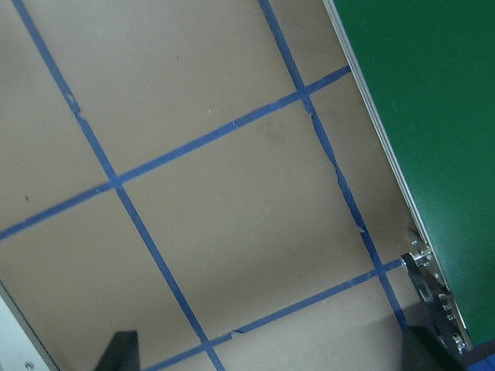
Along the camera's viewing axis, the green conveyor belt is 15.7 inches out.
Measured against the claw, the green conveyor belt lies right.
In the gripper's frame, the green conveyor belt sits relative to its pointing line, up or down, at 7.1 inches up.
